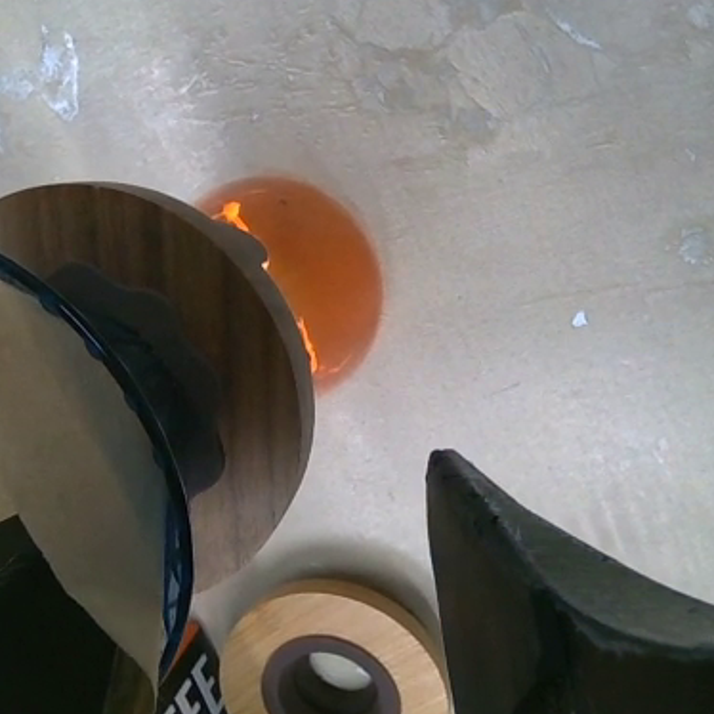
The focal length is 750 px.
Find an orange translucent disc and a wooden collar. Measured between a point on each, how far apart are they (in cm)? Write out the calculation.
Orange translucent disc: at (327, 272), depth ≈ 28.9 cm
Wooden collar: at (243, 359), depth ≈ 15.0 cm
Gap in the image plane ≈ 3.6 cm
Depth gap = 28.9 − 15.0 = 13.9 cm
Total distance = √(gap in the image plane² + depth gap²) = √(3.6² + 13.9²) = 14.4 cm
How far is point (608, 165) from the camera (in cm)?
26.0
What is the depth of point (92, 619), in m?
0.116
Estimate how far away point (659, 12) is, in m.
0.245
